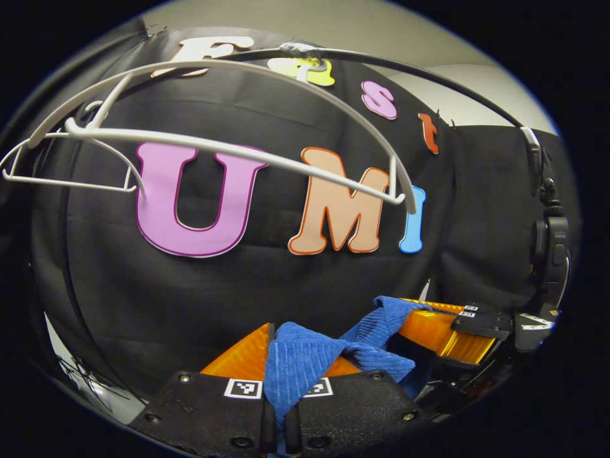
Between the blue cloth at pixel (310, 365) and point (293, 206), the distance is 17.3 inches.
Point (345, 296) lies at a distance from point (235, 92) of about 29.4 inches.
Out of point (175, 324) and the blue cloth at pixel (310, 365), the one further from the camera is point (175, 324).
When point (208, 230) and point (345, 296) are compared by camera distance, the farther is point (345, 296).
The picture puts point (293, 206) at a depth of 19.4 inches.
